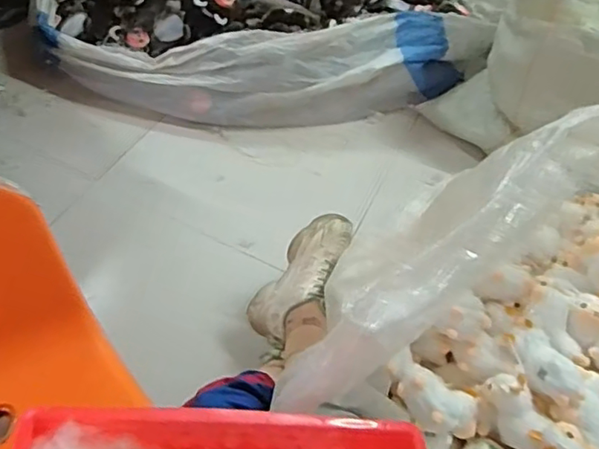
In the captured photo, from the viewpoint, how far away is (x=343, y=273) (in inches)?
38.08

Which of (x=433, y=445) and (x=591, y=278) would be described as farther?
(x=591, y=278)

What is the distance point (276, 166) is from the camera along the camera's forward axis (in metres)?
1.436

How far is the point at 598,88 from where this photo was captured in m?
1.262

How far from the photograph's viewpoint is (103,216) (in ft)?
4.222

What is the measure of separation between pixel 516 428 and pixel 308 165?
770 mm

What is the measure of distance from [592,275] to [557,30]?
0.524m

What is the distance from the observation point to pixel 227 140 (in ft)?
4.869

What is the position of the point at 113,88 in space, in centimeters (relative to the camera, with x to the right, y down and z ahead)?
(-49.6, -36.1, 144.9)

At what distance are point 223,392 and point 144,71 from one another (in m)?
1.022

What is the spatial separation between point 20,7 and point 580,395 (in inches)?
67.05

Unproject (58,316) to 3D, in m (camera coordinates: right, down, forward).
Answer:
(-0.299, 0.114, 0.690)

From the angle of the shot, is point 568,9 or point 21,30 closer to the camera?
point 568,9

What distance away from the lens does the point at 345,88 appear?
1.492 meters

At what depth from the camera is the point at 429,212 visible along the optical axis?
105.0 centimetres

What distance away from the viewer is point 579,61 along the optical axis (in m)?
1.253

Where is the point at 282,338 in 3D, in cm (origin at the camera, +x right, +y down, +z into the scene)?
(-3.4, 18.9, 99.8)

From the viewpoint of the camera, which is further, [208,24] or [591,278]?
[208,24]

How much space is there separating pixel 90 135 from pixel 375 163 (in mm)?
731

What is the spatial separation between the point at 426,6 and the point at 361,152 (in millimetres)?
602

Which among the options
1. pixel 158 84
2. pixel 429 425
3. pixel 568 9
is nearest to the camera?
pixel 429 425

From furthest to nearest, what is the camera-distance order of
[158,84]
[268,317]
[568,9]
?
[158,84] → [568,9] → [268,317]

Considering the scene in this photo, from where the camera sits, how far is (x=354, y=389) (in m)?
0.780
